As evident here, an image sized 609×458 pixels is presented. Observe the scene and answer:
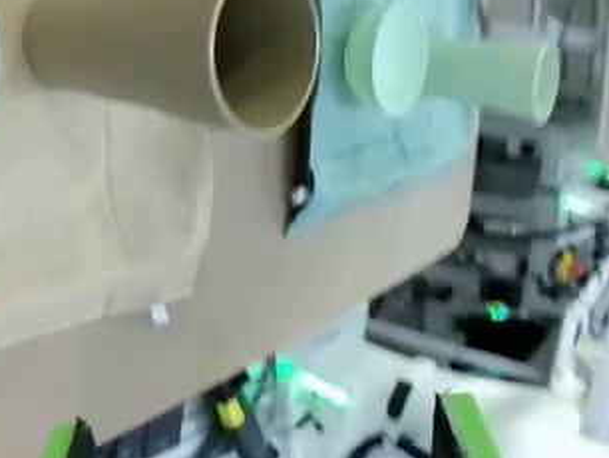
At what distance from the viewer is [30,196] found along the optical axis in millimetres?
410

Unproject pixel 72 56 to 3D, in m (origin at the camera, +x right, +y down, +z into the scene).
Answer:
(-0.123, -0.092, 0.363)

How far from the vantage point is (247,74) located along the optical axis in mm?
379

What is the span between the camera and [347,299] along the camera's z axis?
830 millimetres

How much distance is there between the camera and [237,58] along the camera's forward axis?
1.255 ft

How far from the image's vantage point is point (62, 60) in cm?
37.0

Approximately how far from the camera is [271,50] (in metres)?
0.37

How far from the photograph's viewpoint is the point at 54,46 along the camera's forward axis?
371 mm

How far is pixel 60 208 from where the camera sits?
430 millimetres

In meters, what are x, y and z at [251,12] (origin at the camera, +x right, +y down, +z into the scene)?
(-0.026, -0.112, 0.363)

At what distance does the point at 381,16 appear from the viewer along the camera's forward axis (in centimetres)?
62.7
